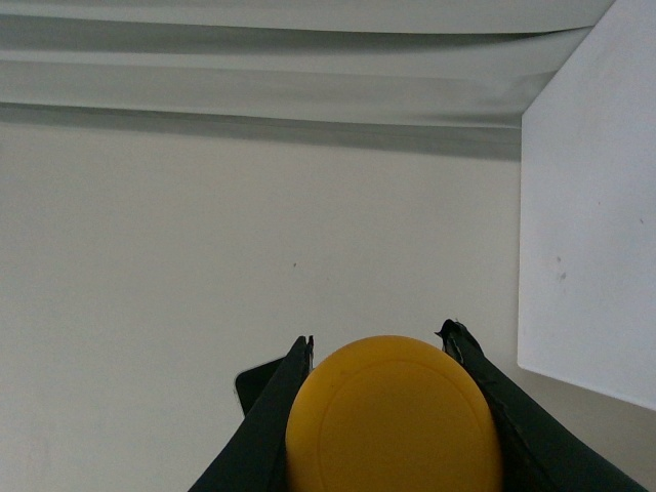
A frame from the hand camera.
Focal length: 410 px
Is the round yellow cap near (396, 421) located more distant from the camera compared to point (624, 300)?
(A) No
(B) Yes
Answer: A
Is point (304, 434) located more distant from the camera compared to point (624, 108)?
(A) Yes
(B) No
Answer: B
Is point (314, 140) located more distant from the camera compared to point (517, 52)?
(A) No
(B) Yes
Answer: B
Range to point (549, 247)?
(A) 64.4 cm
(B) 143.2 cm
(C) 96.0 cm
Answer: A
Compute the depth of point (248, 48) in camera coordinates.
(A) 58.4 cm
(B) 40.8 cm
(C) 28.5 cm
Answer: A
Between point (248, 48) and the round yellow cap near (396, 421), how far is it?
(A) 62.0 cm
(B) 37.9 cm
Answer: A
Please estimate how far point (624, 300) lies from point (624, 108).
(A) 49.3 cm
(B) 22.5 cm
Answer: B
